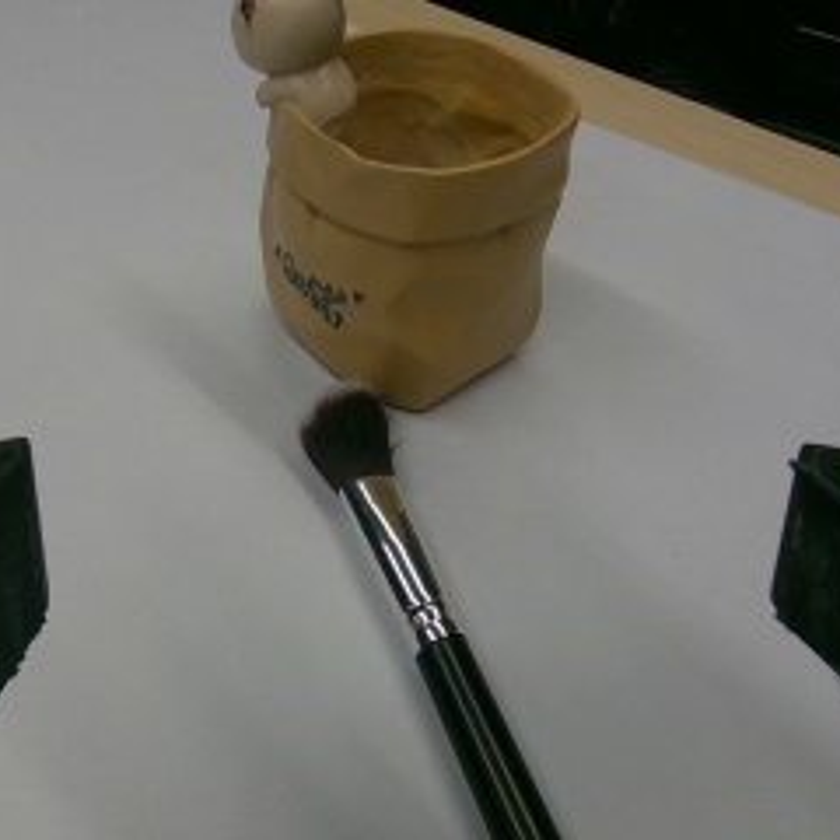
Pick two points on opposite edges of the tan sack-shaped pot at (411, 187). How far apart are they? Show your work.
True size: about 7.3 cm
Edges: (267, 189), (545, 245)
Size in the image = sqrt((545 - 267)^2 + (245 - 189)^2) = 284 px
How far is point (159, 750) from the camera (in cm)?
15.4
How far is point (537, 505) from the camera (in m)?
0.195
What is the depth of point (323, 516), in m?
0.193
